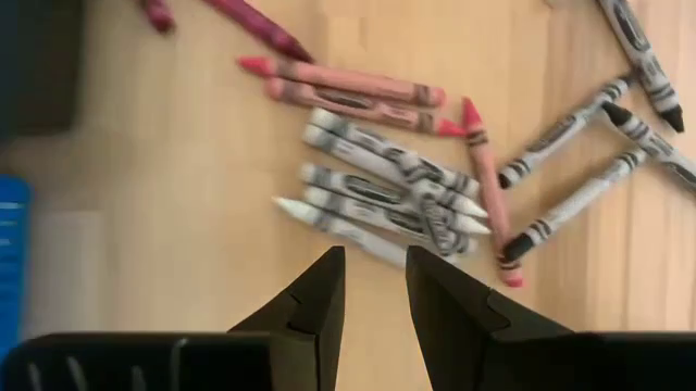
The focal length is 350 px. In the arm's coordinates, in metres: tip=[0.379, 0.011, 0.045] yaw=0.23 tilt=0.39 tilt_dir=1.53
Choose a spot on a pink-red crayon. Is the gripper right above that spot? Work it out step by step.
Pink-red crayon: pixel (476, 137)
Going straight down, the gripper lands at: (358, 239)
Error right in the image ≈ 0.056 m
Error up in the image ≈ 0.046 m
Image right, in the arm's axes = (cos(yaw), sin(yaw)) = (cos(0.23), sin(0.23)) = (0.974, 0.228)
Image up, in the arm's axes = (-sin(yaw), cos(yaw)) = (-0.228, 0.974)
Move = error right × image right + error up × image up = 0.056 × (0.974, 0.228) + 0.046 × (-0.228, 0.974) = (0.044, 0.058) m
Target = tip + move = (0.379, 0.011) + (0.044, 0.058) = (0.423, 0.069) m
Length of the move = √(0.044² + 0.058²) = 0.073 m
Lined up (within 0.02 m)? 0.073 ≥ 0.02, so no
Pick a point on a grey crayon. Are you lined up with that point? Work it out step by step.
Grey crayon: pixel (569, 126)
Going straight down, the gripper lands at: (358, 239)
Error right in the image ≈ 0.104 m
Error up in the image ≈ 0.053 m
Image right, in the arm's axes = (cos(yaw), sin(yaw)) = (cos(0.23), sin(0.23)) = (0.974, 0.228)
Image up, in the arm's axes = (-sin(yaw), cos(yaw)) = (-0.228, 0.974)
Move = error right × image right + error up × image up = 0.104 × (0.974, 0.228) + 0.053 × (-0.228, 0.974) = (0.089, 0.075) m
Target = tip + move = (0.379, 0.011) + (0.089, 0.075) = (0.468, 0.086) m
Length of the move = √(0.089² + 0.075²) = 0.116 m
Lined up (within 0.02 m)? 0.116 ≥ 0.02, so no
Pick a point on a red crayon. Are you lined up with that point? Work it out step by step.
Red crayon: pixel (288, 91)
Going straight down, the gripper lands at: (358, 239)
Error right in the image ≈ -0.031 m
Error up in the image ≈ 0.066 m
Image right, in the arm's axes = (cos(yaw), sin(yaw)) = (cos(0.23), sin(0.23)) = (0.974, 0.228)
Image up, in the arm's axes = (-sin(yaw), cos(yaw)) = (-0.228, 0.974)
Move = error right × image right + error up × image up = -0.031 × (0.974, 0.228) + 0.066 × (-0.228, 0.974) = (-0.045, 0.057) m
Target = tip + move = (0.379, 0.011) + (-0.045, 0.057) = (0.334, 0.068) m
Length of the move = √((-0.045)² + 0.057²) = 0.073 m
Lined up (within 0.02 m)? 0.073 ≥ 0.02, so no
